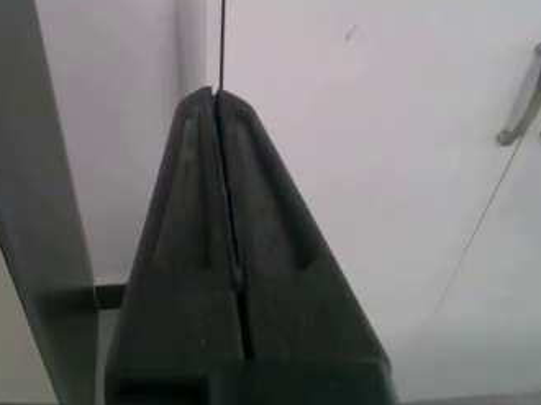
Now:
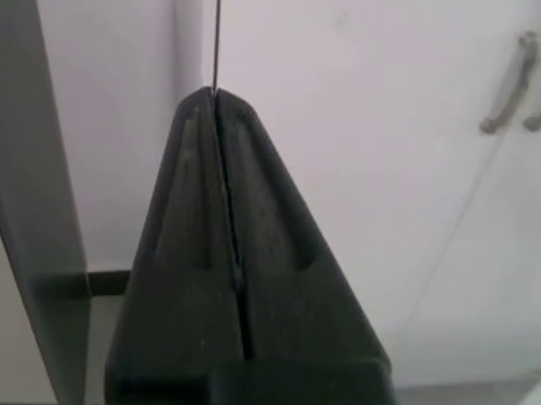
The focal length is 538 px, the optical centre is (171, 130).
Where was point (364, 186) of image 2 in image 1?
[376, 200]
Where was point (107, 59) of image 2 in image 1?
[110, 72]
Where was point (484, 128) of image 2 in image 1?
[500, 139]
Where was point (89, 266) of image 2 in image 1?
[96, 278]
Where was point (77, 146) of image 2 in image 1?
[82, 160]
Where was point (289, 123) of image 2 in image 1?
[297, 139]
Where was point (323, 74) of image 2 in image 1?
[332, 89]
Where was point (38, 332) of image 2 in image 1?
[45, 352]
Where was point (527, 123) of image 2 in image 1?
out of view
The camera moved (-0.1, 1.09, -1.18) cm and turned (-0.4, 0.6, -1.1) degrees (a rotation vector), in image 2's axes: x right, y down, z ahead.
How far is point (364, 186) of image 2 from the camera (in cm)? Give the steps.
In image 1: (376, 200)
Lens distortion: small
Corrected for the turn = (376, 200) rotated by (0.4, -0.6, 1.1) degrees = (368, 200)
Disparity in y = 200 - 186 = 14 px
Pixels from centre = 200 - 130 = 70 px
Depth = (focal length * move down - pixels from centre * move ahead) / disparity = (538 * 1.09 - 70 * (-1.18)) / 14 = (586.42 - (-82.6)) / 14 = 669.02 / 14 = 47.8 cm
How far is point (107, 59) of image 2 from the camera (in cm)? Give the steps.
In image 1: (110, 72)
Lens distortion: small
Corrected for the turn = (110, 72) rotated by (0.4, -0.6, 1.1) degrees = (105, 67)
Disparity in y = 67 - 59 = 8 px, too small to triangulate
Estimated depth ≈ 70.2 cm
